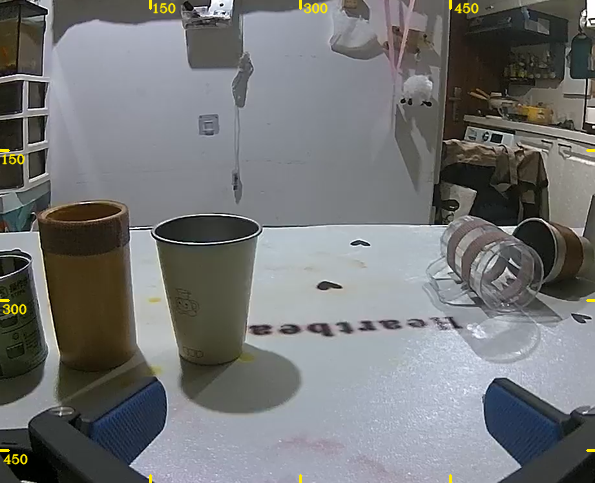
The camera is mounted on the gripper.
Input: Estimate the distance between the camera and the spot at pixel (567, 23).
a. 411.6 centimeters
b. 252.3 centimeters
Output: b. 252.3 centimeters
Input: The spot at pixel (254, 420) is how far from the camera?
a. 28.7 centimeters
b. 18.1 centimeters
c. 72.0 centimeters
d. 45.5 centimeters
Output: a. 28.7 centimeters
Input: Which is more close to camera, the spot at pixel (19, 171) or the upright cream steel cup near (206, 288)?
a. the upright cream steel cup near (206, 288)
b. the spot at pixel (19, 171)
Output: a. the upright cream steel cup near (206, 288)
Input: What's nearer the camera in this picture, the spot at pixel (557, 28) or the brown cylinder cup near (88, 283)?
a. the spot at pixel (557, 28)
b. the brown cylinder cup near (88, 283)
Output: b. the brown cylinder cup near (88, 283)
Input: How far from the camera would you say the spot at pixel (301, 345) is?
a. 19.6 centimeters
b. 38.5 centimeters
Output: b. 38.5 centimeters
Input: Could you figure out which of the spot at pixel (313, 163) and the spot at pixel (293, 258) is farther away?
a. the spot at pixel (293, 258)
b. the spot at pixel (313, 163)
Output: b. the spot at pixel (313, 163)
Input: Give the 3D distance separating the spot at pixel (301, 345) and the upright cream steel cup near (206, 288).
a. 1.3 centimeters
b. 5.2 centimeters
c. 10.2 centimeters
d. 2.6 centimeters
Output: c. 10.2 centimeters
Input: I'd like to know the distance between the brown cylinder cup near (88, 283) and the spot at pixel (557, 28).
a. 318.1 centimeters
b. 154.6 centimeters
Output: a. 318.1 centimeters
